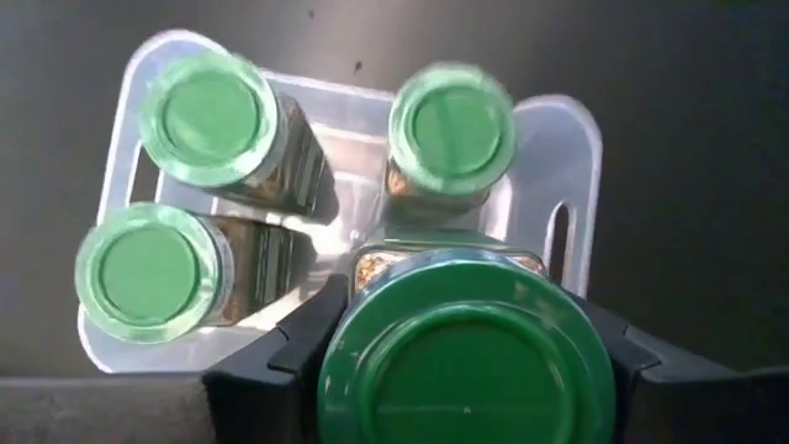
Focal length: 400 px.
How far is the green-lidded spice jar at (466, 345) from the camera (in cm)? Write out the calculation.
Real size: about 4.2 cm
Opposite edges: (329, 345), (603, 345)
Size in the image = 603 - 329 = 274 px
Depth = focal length * real size / size in the image = 400 * 4.2 / 274 = 6.1 cm
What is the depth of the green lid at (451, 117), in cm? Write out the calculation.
Real size: about 4.4 cm
Opposite edges: (451, 64), (451, 194)
Size in the image = 194 - 64 = 130 px
Depth = focal length * real size / size in the image = 400 * 4.4 / 130 = 13.5 cm
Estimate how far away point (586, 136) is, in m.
0.166
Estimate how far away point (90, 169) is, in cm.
23.0
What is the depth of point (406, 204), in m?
0.158
